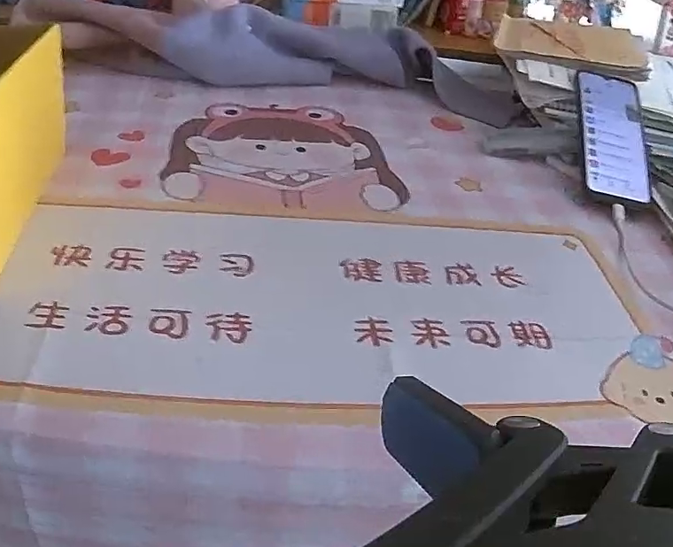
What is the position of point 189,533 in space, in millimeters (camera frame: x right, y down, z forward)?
(-75, 145, 341)

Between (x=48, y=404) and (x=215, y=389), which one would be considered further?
(x=215, y=389)

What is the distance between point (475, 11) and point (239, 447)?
75.7 centimetres

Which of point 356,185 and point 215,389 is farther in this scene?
point 356,185

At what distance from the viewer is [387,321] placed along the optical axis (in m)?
0.419

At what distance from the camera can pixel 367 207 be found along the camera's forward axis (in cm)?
53.1

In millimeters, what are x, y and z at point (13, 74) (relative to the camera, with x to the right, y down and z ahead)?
(-205, -129, 377)

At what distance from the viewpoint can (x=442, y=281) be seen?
0.462 meters

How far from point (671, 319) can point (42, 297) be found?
0.453 m

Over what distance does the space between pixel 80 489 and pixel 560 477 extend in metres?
0.296

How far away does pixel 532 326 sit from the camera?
43.7 cm

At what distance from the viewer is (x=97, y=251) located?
16.85 inches

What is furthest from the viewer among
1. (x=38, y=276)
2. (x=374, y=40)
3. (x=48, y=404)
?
(x=374, y=40)

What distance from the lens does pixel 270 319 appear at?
1.324ft

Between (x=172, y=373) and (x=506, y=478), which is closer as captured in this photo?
(x=506, y=478)

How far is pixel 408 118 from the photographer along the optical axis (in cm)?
69.5

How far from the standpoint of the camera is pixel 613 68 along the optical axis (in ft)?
2.135

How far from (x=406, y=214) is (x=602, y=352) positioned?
0.193 m

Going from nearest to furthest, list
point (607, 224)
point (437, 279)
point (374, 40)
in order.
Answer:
point (437, 279) < point (607, 224) < point (374, 40)

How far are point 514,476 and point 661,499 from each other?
0.026 m

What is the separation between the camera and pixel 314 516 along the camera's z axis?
336mm

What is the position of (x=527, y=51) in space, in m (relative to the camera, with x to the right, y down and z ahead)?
(0.218, -0.233, 0.676)

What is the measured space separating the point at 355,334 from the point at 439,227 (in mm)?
154
